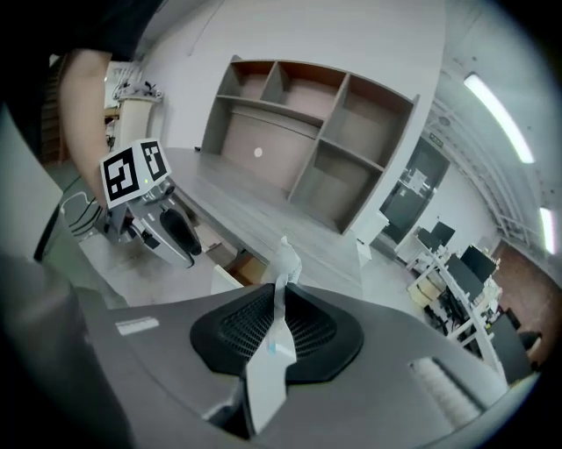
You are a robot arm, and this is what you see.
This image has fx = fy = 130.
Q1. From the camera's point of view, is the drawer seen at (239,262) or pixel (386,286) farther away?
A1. Pixel (386,286) is the farther one.

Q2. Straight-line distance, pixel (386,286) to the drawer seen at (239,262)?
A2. 2.279m or so.

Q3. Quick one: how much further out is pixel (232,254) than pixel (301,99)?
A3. Around 0.252m, I think.

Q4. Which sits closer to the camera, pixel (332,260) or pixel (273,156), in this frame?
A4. Pixel (332,260) is in front.

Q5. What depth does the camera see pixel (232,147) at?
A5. Pixel (232,147) sits about 0.723m away.

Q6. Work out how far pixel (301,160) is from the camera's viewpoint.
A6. About 0.585m from the camera.

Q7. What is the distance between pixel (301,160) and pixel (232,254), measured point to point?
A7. Around 0.635m, point to point.

